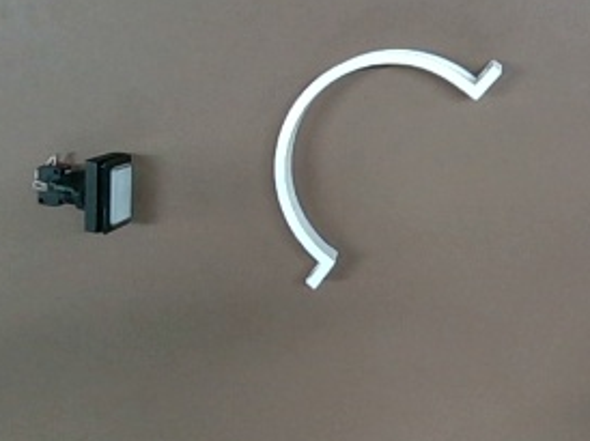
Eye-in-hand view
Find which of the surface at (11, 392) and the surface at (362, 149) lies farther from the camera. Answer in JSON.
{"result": "surface at (11, 392)"}
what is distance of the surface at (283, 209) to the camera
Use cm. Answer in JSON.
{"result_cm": 58.0}
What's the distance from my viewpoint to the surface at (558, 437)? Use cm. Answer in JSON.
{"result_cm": 61.0}
